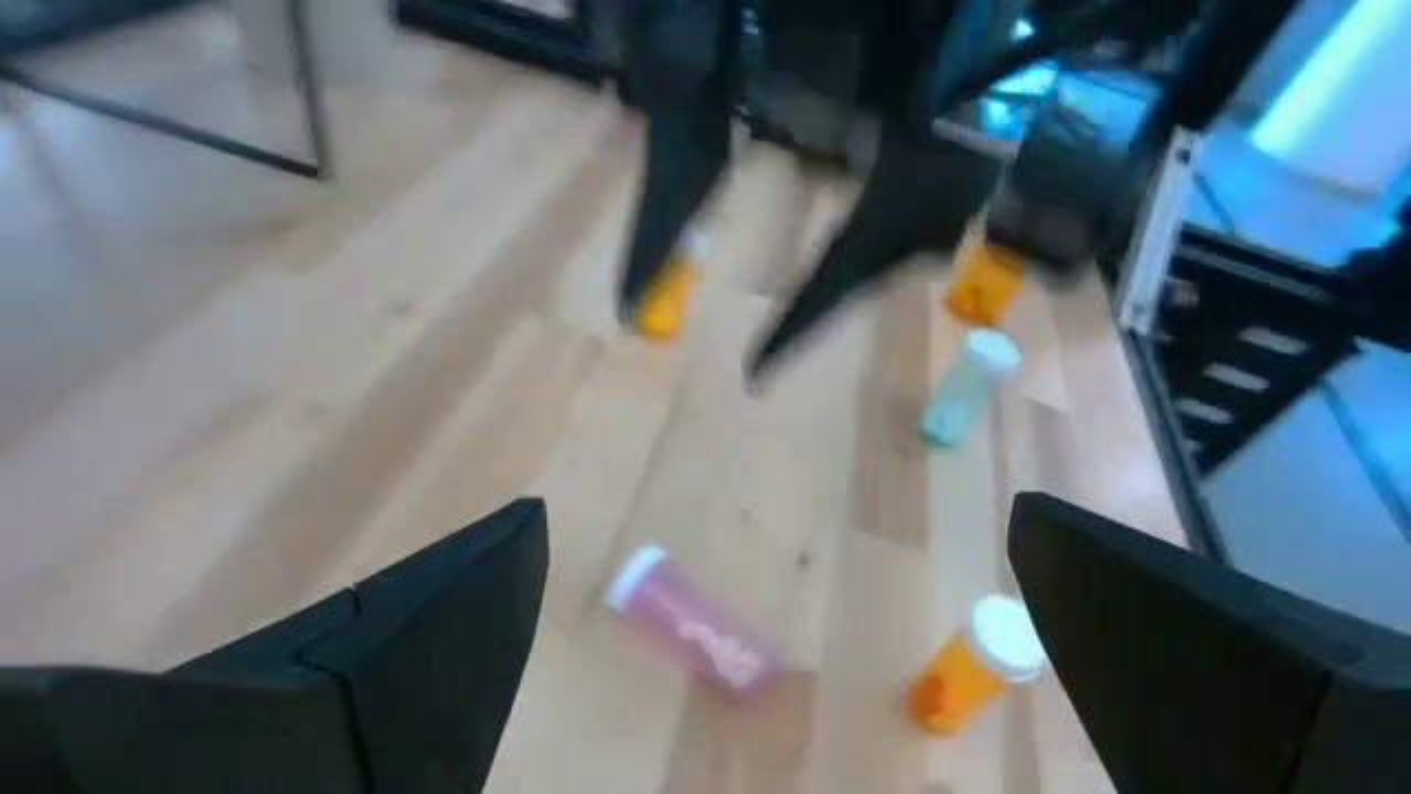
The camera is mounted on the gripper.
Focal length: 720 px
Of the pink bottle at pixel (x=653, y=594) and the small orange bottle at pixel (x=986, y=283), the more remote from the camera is the small orange bottle.
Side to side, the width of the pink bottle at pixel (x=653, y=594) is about 1 in.
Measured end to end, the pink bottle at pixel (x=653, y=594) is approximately 3 in.
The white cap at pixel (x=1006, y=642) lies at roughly 9 in from the camera.
